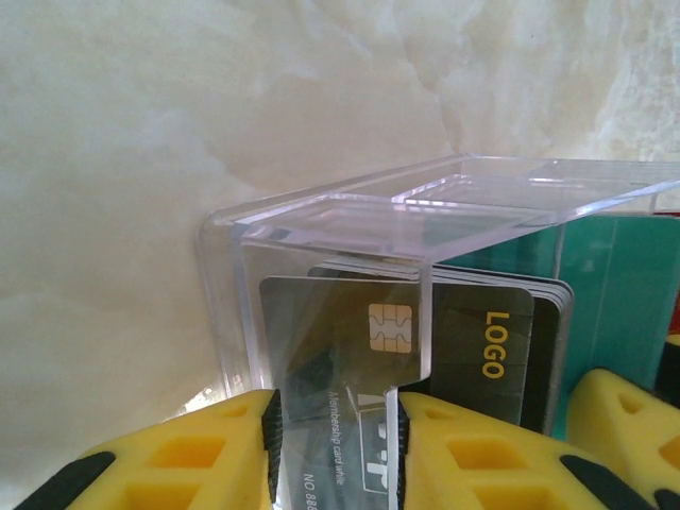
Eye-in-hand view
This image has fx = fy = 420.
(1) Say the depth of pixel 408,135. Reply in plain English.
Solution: The picture puts pixel 408,135 at a depth of 12 centimetres.
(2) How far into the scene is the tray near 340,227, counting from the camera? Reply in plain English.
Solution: From the lens, the tray near 340,227 is about 10 centimetres away.
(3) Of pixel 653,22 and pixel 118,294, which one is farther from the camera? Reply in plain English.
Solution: Seen from the camera, of pixel 118,294 and pixel 653,22 the further one is pixel 653,22.
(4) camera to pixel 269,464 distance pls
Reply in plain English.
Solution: In this image, the depth of pixel 269,464 is roughly 8 centimetres.
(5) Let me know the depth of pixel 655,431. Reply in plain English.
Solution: As far as I can tell, pixel 655,431 is 8 centimetres from the camera.
